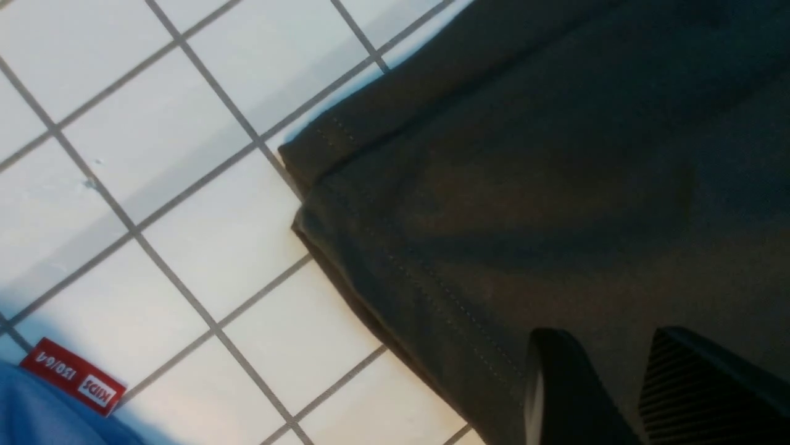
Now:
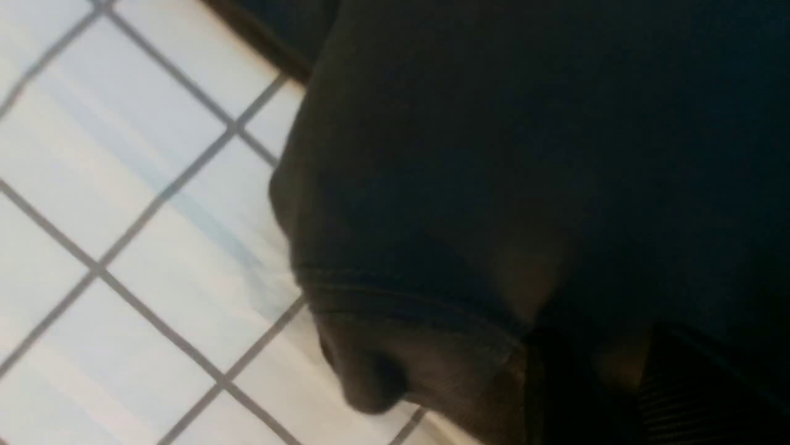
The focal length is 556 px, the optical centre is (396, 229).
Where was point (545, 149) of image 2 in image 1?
out of view
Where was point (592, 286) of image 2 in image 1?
out of view
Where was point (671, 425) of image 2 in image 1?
on the gripper
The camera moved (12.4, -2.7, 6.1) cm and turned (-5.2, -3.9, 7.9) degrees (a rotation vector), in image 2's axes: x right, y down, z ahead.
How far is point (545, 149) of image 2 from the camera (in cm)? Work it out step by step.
In image 1: out of view, so can't triangulate
Depth by eye ≈ 11.9 cm
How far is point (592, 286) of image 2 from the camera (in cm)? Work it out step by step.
In image 1: out of view, so can't triangulate
Depth by eye ≈ 12.4 cm
